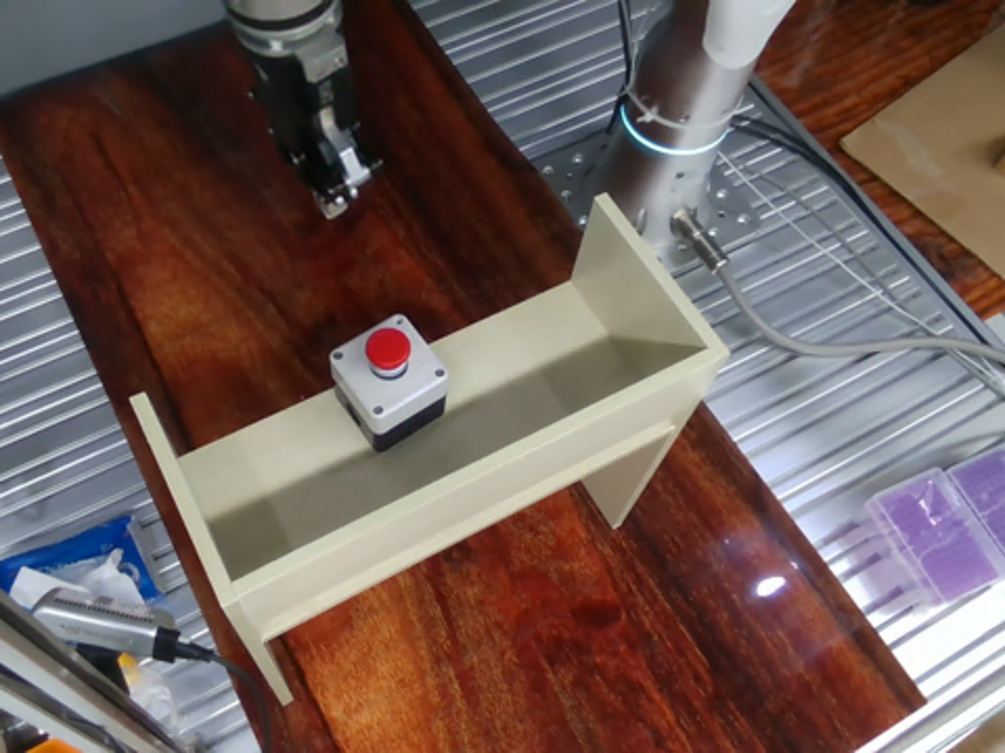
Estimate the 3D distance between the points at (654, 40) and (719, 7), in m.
0.116
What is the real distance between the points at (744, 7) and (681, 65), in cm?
10.1
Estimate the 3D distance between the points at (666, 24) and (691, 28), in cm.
4.0
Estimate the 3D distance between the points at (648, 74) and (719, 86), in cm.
7.5
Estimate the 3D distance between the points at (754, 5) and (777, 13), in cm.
5.2
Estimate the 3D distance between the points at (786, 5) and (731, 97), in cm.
11.4
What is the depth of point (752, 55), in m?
0.973
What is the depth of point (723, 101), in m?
1.015
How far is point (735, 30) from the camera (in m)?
0.911
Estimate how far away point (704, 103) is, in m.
1.009
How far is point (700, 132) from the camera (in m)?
1.049
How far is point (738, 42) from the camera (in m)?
0.932
